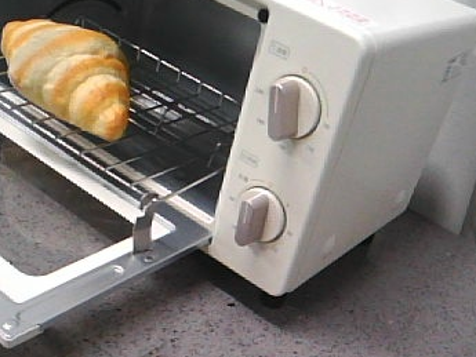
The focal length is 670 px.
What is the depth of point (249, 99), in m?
0.409
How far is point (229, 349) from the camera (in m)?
0.435
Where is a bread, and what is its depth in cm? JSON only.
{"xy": [69, 69], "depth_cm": 45.9}
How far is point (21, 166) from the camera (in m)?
0.550
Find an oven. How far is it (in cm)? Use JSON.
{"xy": [295, 70], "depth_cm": 38.5}
